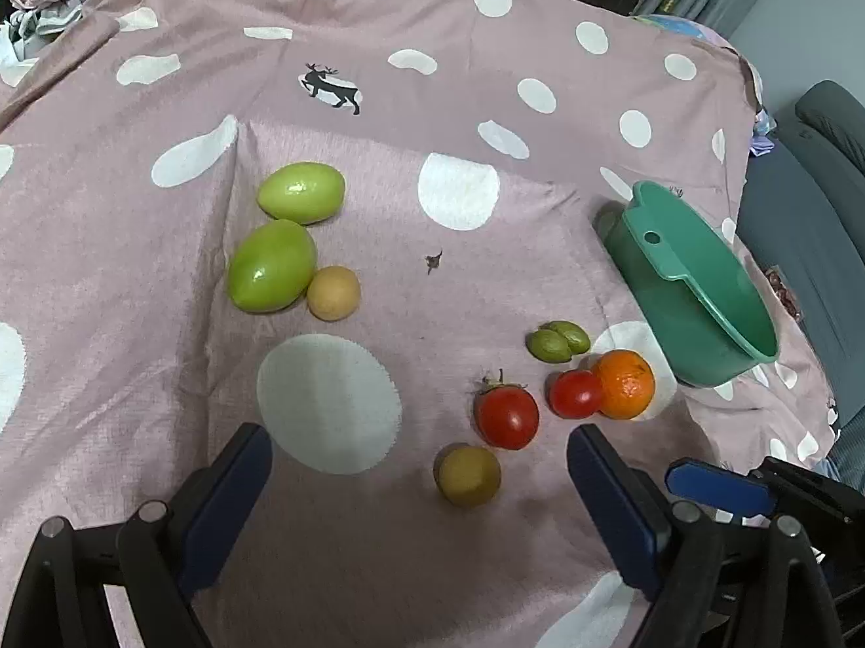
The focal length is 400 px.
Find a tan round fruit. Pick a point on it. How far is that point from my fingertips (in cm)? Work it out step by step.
Where the fingertips would meet: pixel (423, 422), depth: about 13.1 cm
Tan round fruit: pixel (334, 293), depth: about 18.5 cm
Ahead = object depth - fingertip depth = 18.5 - 13.1 = 5.4 cm
Right of the fingertips: about -4.2 cm
Down from the fingertips: about -4.6 cm
Distance = sqrt(ahead^2 + right^2 + down^2) = sqrt(5.4^2 + (-4.2)^2 + (-4.6)^2) = 8.2 cm
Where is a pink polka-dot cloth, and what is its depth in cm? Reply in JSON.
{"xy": [94, 285], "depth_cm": 14.6}
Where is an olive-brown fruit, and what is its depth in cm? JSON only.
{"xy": [468, 476], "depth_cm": 15.6}
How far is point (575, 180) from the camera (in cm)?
43.6
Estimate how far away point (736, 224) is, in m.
0.64
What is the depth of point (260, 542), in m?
0.11
